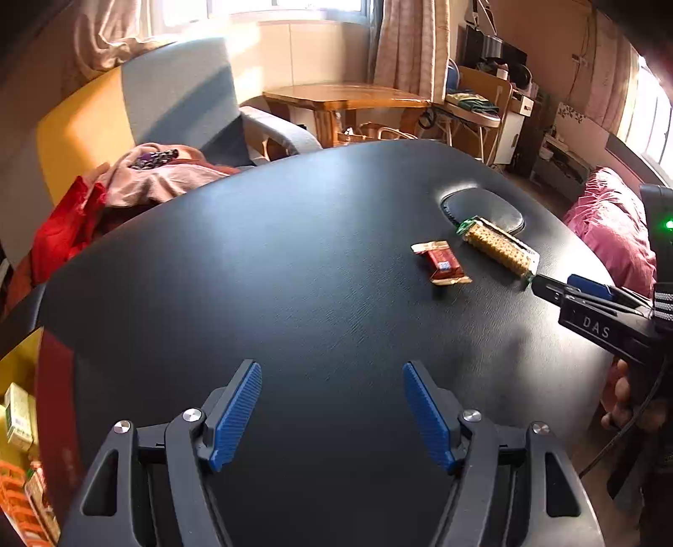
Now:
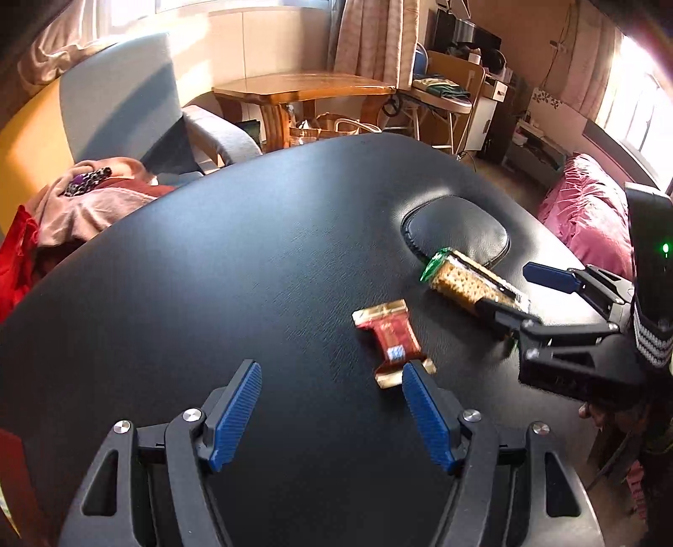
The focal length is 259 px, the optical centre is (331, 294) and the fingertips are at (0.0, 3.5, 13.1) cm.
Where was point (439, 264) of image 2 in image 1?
[469, 225]
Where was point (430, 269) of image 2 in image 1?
[462, 228]
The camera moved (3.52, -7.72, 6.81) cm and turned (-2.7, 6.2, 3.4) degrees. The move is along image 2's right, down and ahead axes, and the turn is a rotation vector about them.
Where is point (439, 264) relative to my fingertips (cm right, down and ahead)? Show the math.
Match in image 1: (469, 225)
Lens distortion: too large to triangulate
Depth ≈ 20.9 cm
Right of the camera ≈ 9.3 cm
Down from the camera ≈ -2.6 cm
From the fingertips = (right, down, depth) − fingertips = (9.3, -2.6, 20.9) − (0.0, 3.5, 13.1) = (9.3, -6.1, 7.8) cm
Is that point where the fingertips would close? no
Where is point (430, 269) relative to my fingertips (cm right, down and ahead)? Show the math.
Match in image 1: (462, 228)
Lens distortion: too large to triangulate
Depth ≈ 21.0 cm
Right of the camera ≈ 8.4 cm
Down from the camera ≈ -2.1 cm
From the fingertips = (right, down, depth) − fingertips = (8.4, -2.1, 21.0) − (0.0, 3.5, 13.1) = (8.4, -5.6, 7.9) cm
Is that point where the fingertips would close? no
